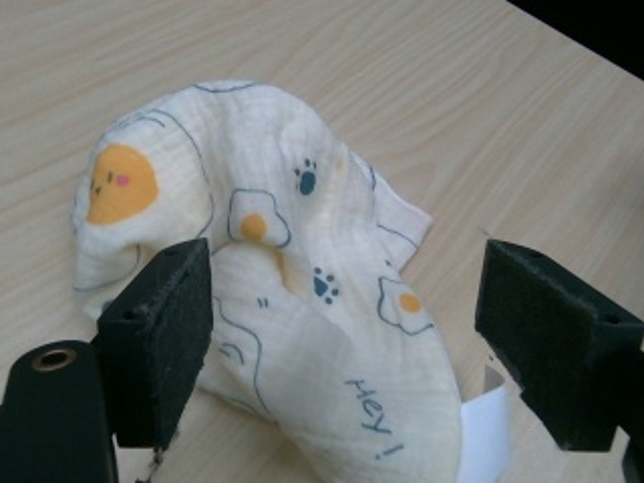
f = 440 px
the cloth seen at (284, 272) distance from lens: 0.16 m
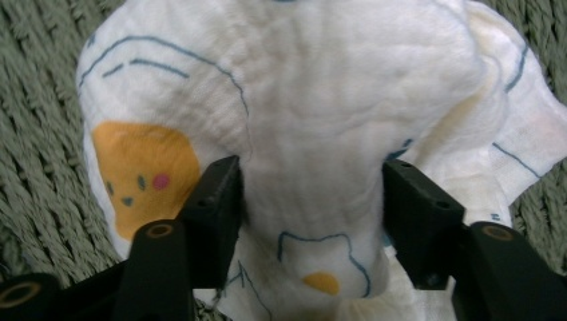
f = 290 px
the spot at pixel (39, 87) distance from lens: 0.10 m
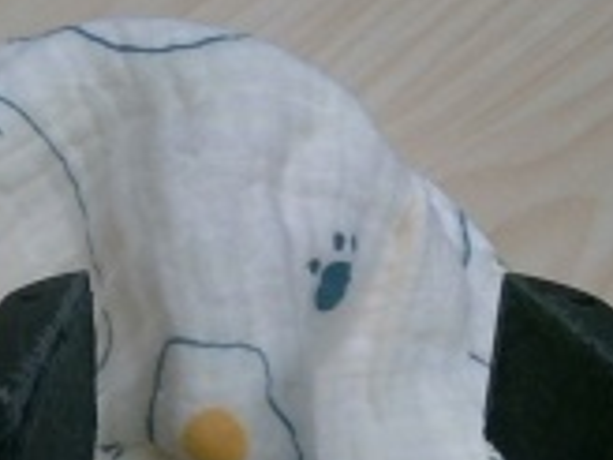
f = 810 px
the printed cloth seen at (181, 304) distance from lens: 0.12 m
